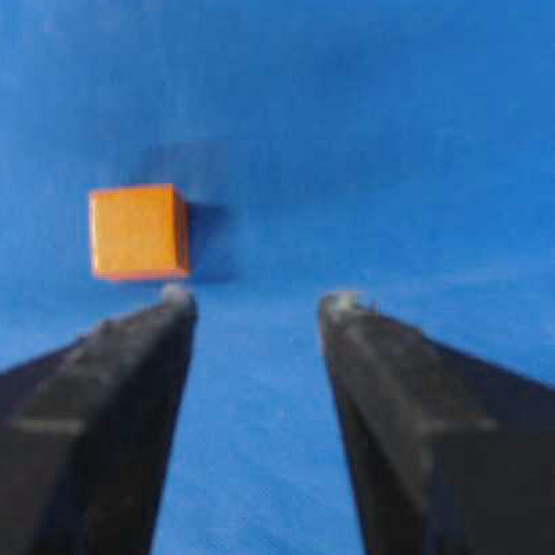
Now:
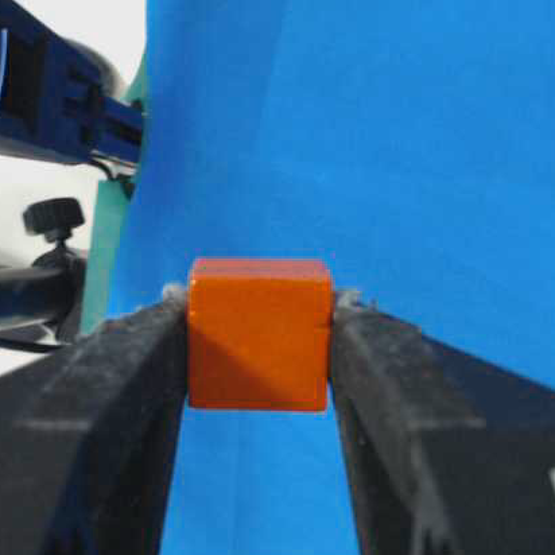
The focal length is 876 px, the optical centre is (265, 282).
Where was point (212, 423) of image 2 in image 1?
out of view
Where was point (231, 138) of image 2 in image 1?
out of view
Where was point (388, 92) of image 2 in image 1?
out of view
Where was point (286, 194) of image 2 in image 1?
out of view
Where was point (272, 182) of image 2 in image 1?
out of view
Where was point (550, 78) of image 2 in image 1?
out of view
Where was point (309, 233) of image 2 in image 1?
out of view
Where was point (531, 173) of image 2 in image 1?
out of view
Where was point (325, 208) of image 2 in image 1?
out of view
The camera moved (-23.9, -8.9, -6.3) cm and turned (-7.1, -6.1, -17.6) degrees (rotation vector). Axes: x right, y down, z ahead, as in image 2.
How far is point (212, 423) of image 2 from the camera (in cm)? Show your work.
Same point in image 1: out of view, so can't triangulate
Depth ~ 37.9 cm
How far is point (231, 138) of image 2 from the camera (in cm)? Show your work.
Same point in image 1: out of view, so can't triangulate
Depth ~ 37.5 cm
